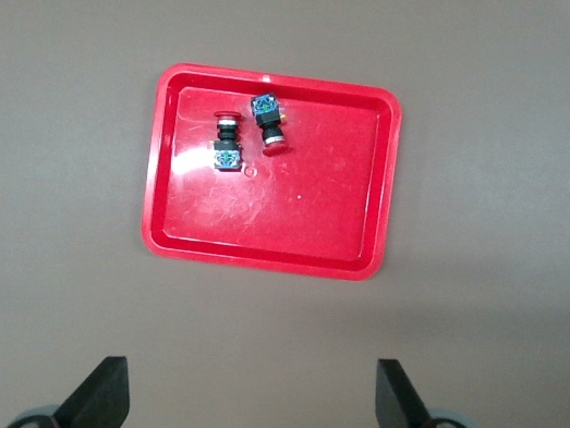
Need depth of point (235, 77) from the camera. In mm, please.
Roughly 569 mm
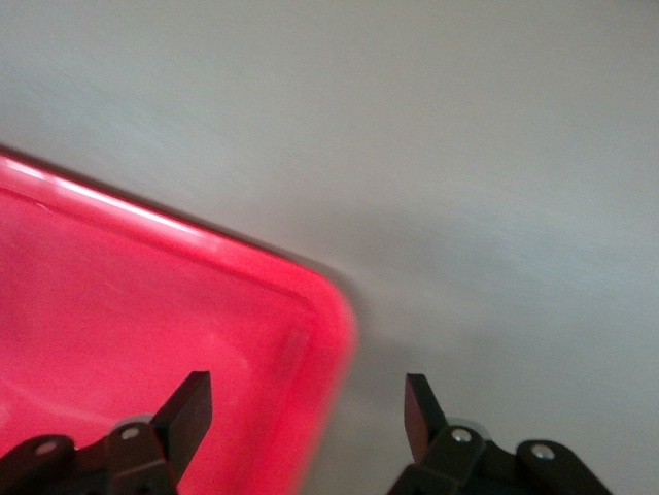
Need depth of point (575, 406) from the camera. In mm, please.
Roughly 256 mm
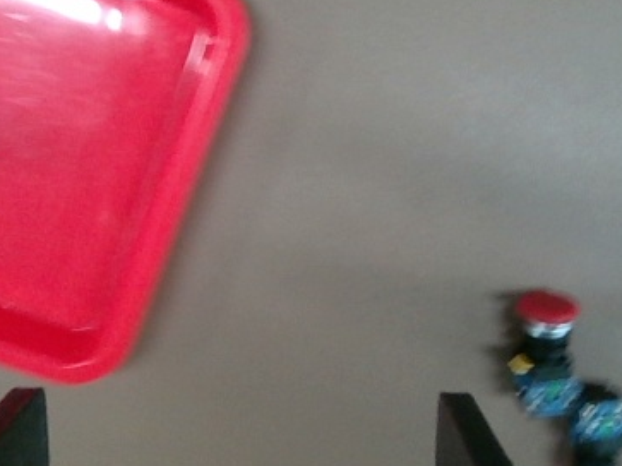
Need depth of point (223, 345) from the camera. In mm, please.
Roughly 446 mm
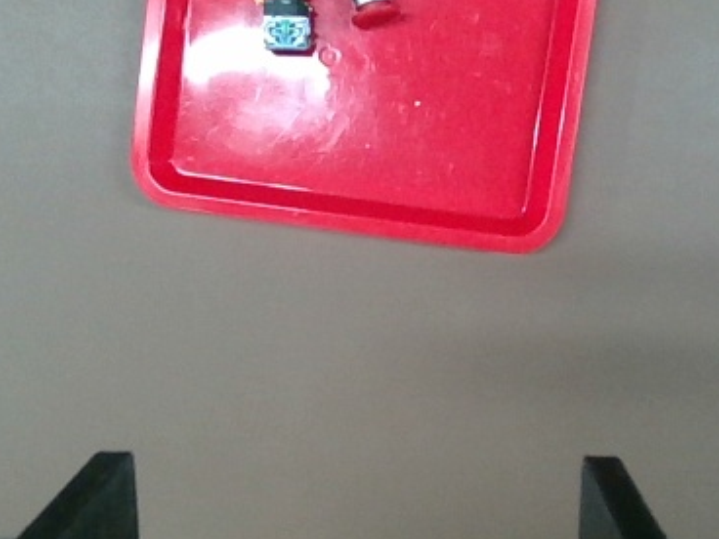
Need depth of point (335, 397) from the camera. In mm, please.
Roughly 632 mm
